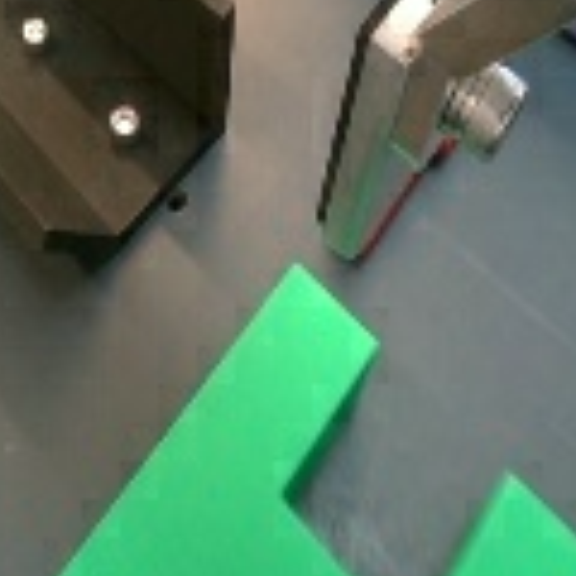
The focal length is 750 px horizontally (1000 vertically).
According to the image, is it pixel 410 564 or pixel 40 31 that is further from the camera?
pixel 40 31

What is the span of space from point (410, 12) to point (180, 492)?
120mm

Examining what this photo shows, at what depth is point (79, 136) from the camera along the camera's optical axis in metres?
0.265

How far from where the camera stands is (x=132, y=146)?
10.45 inches

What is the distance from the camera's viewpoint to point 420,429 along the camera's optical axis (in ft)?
0.806

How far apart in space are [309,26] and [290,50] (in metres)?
0.013

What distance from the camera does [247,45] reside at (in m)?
0.300

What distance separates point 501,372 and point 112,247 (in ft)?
0.424

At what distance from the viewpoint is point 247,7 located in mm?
309

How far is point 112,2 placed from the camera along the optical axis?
0.898ft

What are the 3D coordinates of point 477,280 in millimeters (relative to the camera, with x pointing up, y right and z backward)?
(3, 63, -270)

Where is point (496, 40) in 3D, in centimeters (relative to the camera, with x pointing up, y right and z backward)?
(2.5, 2.7, -10.4)

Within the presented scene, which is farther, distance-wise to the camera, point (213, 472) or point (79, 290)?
point (79, 290)

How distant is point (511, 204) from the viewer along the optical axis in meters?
0.284

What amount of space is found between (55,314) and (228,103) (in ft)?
0.278

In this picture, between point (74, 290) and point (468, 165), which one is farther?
point (468, 165)

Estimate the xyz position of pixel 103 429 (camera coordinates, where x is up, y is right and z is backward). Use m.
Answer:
(-0.033, -0.057, -0.231)

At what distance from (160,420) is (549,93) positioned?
18.0 centimetres

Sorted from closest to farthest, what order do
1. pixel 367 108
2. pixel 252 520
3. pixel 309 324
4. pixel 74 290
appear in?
pixel 367 108 → pixel 252 520 → pixel 309 324 → pixel 74 290

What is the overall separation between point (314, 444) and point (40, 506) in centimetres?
8.2

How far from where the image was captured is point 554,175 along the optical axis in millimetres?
292

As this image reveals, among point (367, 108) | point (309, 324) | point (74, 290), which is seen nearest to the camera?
point (367, 108)

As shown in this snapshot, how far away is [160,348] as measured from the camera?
24.4 cm
